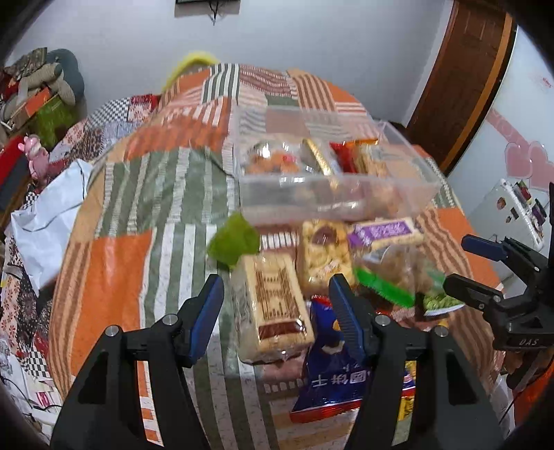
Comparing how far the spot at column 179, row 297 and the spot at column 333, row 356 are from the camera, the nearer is the spot at column 333, row 356.
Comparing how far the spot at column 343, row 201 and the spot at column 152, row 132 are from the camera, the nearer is the spot at column 343, row 201.
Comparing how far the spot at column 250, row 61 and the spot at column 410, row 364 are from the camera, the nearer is the spot at column 410, row 364.
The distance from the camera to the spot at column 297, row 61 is 122 centimeters.
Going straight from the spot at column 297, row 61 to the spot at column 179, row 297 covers 165 centimeters.
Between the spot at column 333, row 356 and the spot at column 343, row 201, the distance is 15 centimeters.
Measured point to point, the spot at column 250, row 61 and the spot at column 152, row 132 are 130 centimeters apart.
